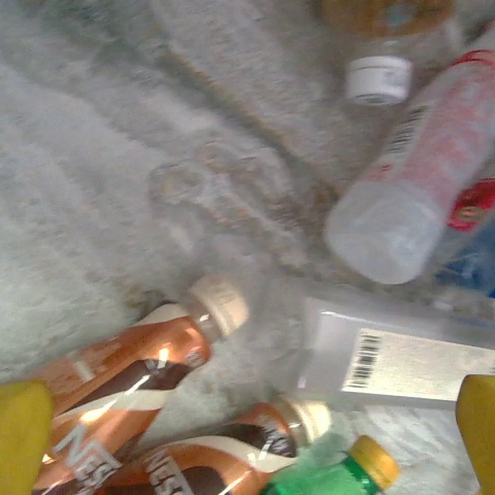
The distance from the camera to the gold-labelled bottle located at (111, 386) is seventeen centimetres.
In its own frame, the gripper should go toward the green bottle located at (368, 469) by seven centimetres to the right and fifteen centimetres down.
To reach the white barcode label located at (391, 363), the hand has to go right.
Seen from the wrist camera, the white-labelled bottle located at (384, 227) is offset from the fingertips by six centimetres to the right.
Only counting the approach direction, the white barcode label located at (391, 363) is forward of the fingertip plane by nine centimetres.
